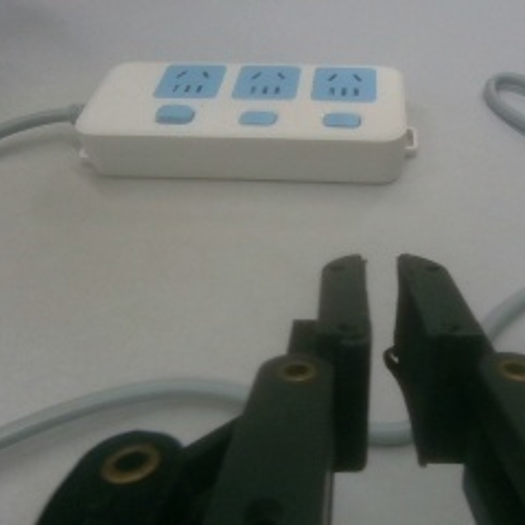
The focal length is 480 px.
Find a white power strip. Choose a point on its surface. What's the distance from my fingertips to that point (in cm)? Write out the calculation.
Where the fingertips would meet: pixel (375, 299), depth ≈ 11.2 cm
White power strip: pixel (204, 121), depth ≈ 23.5 cm
Forward = object depth − fingertip depth = 23.5 − 11.2 = 12.3 cm
Right of the fingertips ≈ -7.5 cm
Down from the fingertips ≈ -7.9 cm
Total distance = √(forward² + right² + down²) = √(12.3² + (-7.5)² + (-7.9)²) = 16.4 cm
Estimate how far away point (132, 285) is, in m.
0.209
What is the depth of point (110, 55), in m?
0.330
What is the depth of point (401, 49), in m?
0.338
